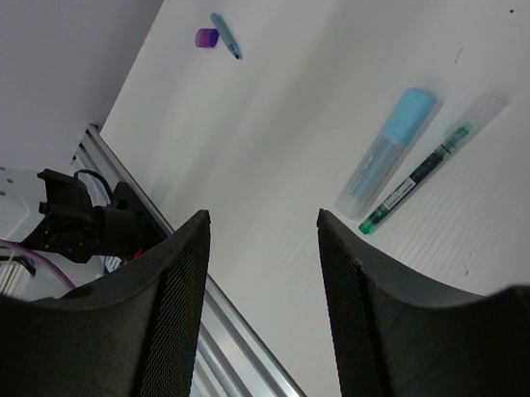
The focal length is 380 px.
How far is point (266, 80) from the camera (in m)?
0.431
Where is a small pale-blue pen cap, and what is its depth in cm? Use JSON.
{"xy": [416, 103], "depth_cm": 29.1}
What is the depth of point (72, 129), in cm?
71.3
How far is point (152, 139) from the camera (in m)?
0.562
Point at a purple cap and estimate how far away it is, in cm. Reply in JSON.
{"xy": [206, 38], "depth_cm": 50.7}
